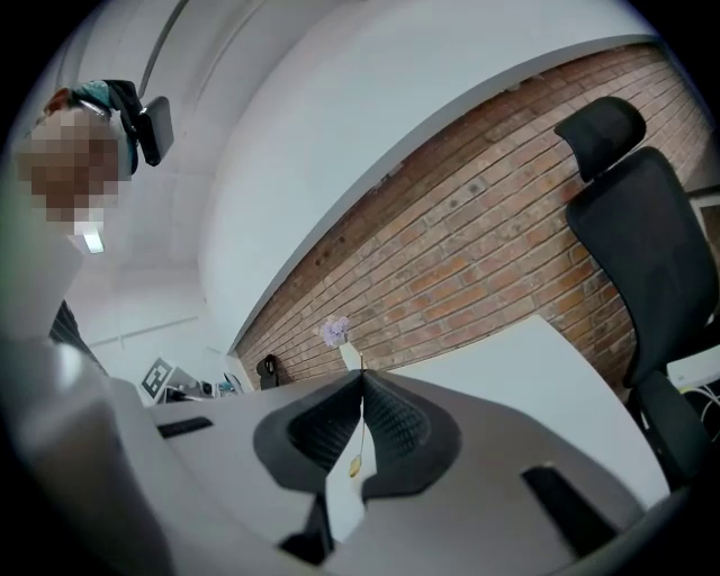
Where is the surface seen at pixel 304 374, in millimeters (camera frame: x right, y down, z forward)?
(-427, 643, 1146)

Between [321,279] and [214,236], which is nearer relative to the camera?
[321,279]

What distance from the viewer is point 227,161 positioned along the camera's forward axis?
117.1 centimetres

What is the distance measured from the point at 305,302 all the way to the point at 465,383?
0.88 meters

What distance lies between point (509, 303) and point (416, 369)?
409 millimetres

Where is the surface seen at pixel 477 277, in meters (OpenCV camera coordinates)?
(0.383, -0.034, 0.499)

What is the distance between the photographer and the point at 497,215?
0.43 metres

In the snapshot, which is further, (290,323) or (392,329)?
(290,323)

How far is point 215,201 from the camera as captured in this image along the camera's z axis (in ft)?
4.63

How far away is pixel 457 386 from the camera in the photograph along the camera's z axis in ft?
1.26

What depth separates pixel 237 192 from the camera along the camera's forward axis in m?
1.04

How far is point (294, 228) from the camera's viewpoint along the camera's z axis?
72.5cm

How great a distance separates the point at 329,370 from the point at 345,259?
0.69 metres

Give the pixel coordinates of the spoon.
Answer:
[354,469]

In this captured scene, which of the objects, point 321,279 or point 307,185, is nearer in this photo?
point 307,185

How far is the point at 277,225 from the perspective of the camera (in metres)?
0.79

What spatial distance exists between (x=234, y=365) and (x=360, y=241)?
262.3 centimetres

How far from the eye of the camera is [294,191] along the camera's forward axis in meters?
0.69
